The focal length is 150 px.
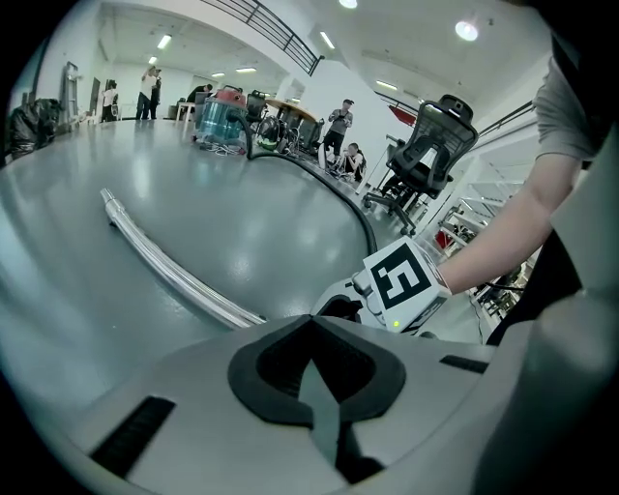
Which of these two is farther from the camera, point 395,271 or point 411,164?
point 411,164

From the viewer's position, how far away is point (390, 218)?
4.664 feet

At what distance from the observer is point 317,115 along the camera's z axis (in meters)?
3.922

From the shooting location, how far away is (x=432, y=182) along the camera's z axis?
2.950 feet

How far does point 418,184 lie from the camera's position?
38.17 inches

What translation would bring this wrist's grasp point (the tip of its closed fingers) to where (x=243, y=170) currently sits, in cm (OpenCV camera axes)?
(-37.4, -46.3, 60.5)

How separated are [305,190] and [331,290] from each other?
74.9cm

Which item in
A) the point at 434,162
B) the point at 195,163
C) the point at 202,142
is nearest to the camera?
the point at 195,163

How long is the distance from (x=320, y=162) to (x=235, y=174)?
1.863m

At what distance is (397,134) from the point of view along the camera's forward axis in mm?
3458

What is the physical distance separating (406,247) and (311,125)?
5.161 metres

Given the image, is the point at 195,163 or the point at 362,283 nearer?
the point at 362,283

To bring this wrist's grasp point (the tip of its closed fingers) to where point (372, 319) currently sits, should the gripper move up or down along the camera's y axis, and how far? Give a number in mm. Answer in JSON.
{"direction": "down", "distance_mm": 42}

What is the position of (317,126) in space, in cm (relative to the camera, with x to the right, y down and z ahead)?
(24.4, -361.9, 372.6)

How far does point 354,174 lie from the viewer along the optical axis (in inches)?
104.90

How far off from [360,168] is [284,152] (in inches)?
60.07

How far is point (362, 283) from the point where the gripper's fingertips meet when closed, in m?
0.088

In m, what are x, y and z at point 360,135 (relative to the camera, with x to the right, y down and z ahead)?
(1.568, -3.389, 3.784)

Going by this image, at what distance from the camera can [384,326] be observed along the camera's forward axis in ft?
0.490

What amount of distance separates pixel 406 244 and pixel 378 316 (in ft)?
0.308

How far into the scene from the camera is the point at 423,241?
1577 mm

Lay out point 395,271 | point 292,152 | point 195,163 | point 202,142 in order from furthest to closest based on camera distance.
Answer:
point 292,152
point 202,142
point 195,163
point 395,271

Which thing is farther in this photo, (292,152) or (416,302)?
(292,152)

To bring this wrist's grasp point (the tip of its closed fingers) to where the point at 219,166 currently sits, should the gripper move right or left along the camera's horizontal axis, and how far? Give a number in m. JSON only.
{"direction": "left", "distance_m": 0.480}

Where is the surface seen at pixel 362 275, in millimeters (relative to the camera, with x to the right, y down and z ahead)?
(68, 39, 180)

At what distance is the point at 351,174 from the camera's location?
2.435 metres

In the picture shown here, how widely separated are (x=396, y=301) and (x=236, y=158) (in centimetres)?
114.4
